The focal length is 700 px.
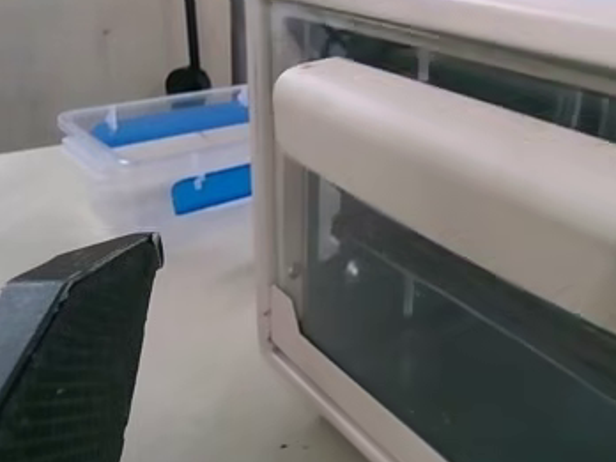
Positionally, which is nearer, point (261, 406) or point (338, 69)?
point (338, 69)

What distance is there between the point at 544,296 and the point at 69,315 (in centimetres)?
8.6

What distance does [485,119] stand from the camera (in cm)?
15.0

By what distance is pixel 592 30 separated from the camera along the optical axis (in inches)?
5.80

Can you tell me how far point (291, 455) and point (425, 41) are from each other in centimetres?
17.7

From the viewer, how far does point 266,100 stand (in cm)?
26.2

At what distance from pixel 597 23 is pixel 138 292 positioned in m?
0.112

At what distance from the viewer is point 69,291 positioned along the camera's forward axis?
0.078 metres

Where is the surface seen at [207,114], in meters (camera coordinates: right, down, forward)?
(-0.078, -0.093, 0.561)

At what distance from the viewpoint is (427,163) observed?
0.498ft

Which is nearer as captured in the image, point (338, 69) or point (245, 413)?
point (338, 69)

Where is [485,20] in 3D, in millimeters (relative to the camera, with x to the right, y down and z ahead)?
(44, -53, 169)

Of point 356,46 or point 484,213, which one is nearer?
point 484,213

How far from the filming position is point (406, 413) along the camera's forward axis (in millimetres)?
247

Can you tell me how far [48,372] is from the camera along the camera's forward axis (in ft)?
0.232

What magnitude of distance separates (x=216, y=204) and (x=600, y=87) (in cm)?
30.4

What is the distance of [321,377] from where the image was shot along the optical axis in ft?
0.905

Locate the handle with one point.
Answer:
[524,209]
